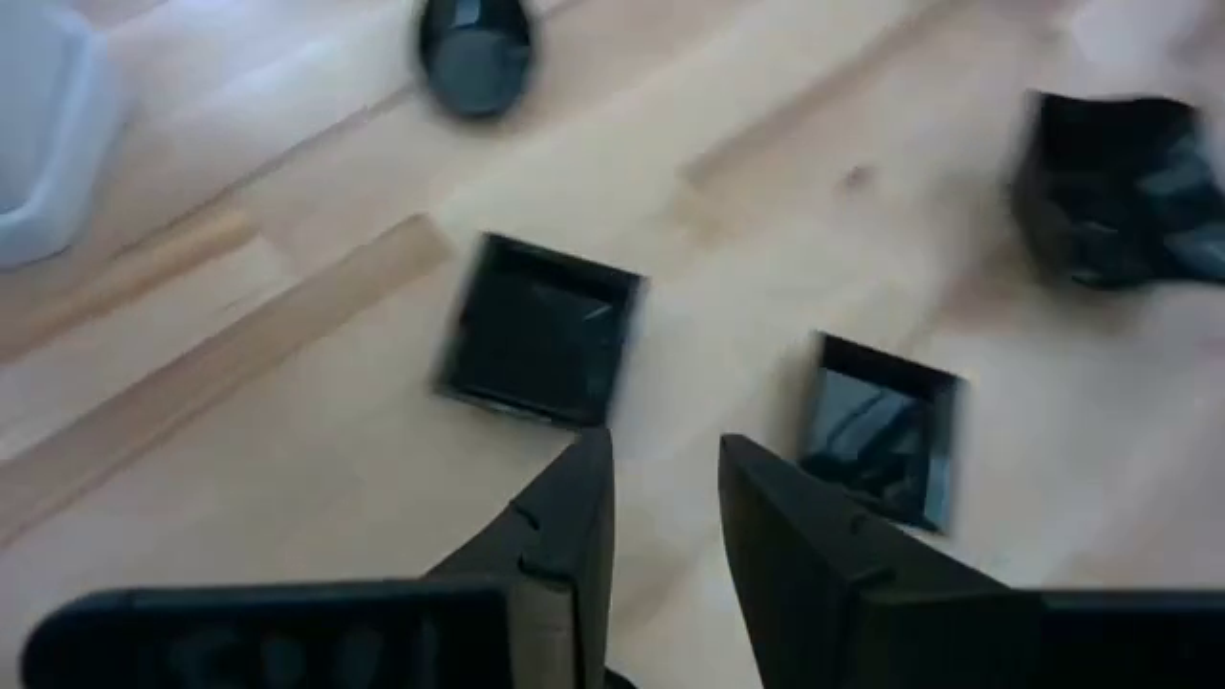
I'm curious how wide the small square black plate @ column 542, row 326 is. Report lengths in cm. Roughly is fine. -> Approx. 6cm
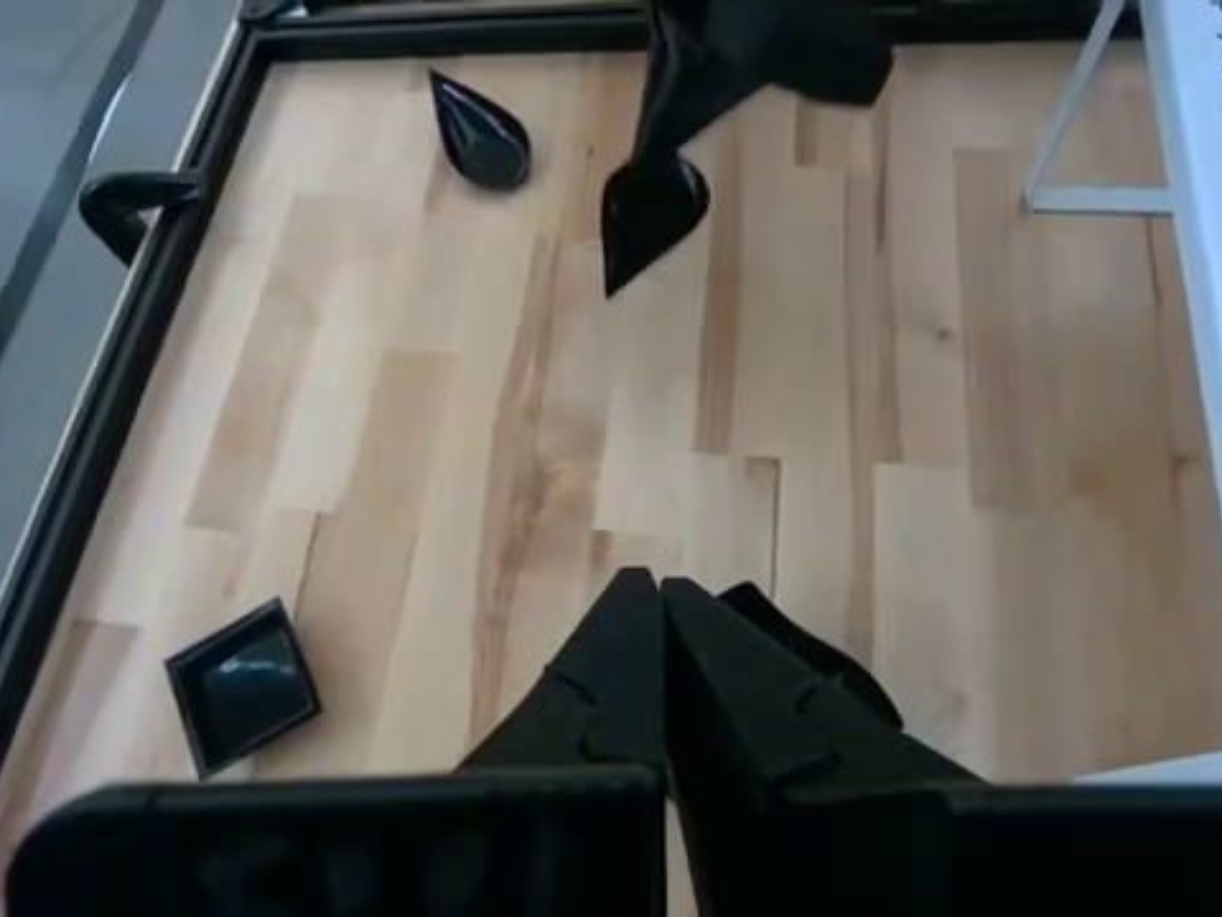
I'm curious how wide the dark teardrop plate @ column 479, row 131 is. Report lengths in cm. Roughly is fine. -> Approx. 4cm
